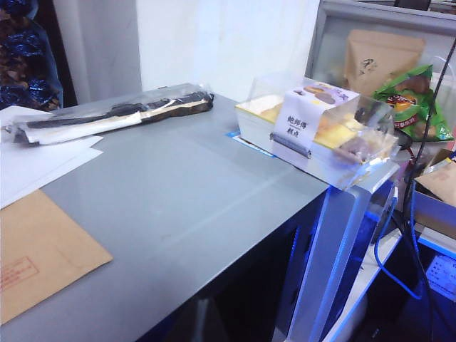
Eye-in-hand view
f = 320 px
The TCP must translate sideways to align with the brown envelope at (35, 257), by 102 millimetres to the left.
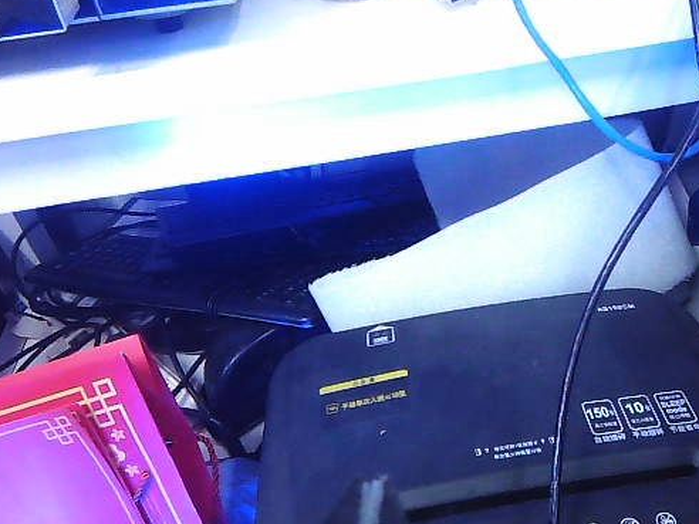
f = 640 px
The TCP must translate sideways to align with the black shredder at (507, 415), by 56 millimetres to the right.
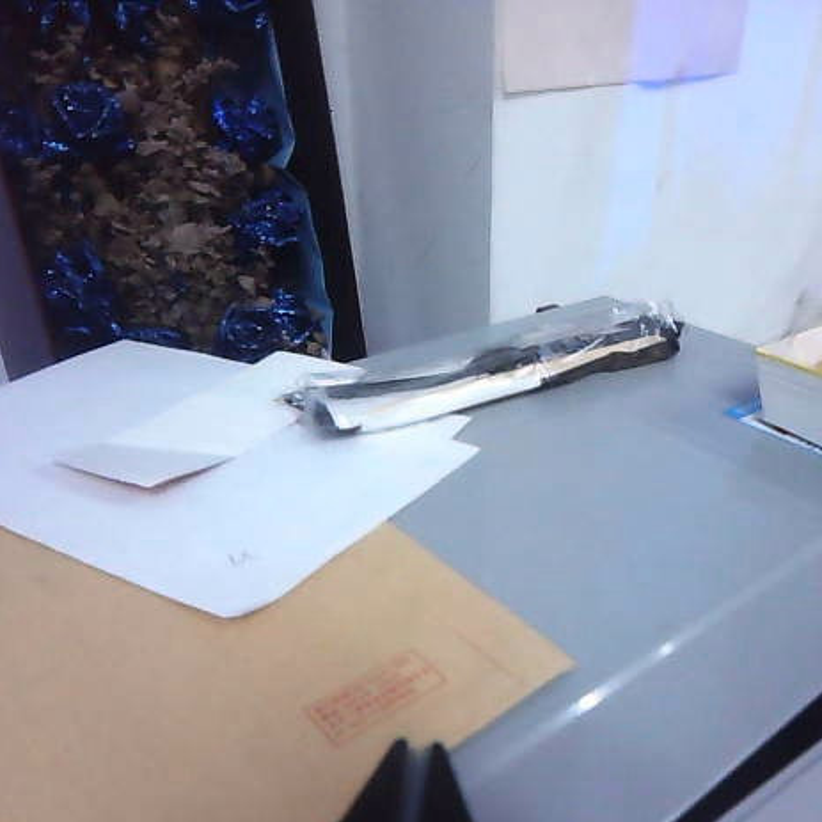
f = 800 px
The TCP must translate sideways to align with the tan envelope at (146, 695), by 85 millimetres to the left.
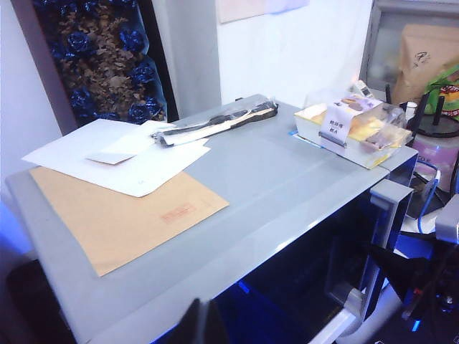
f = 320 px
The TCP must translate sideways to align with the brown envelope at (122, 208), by 115 millimetres to the left.
